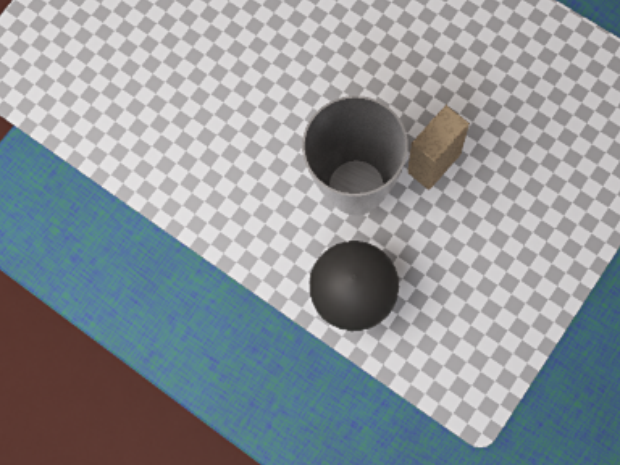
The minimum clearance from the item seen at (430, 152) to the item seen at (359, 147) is 8 millimeters.
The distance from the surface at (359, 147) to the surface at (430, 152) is 80 millimeters.
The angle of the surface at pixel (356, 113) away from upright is 6 deg.
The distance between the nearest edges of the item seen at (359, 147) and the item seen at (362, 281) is 24 millimeters.
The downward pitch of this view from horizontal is 76 deg.
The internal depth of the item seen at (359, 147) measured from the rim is 110 millimeters.
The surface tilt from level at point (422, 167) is 90 deg.
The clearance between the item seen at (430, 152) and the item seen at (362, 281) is 72 millimeters.
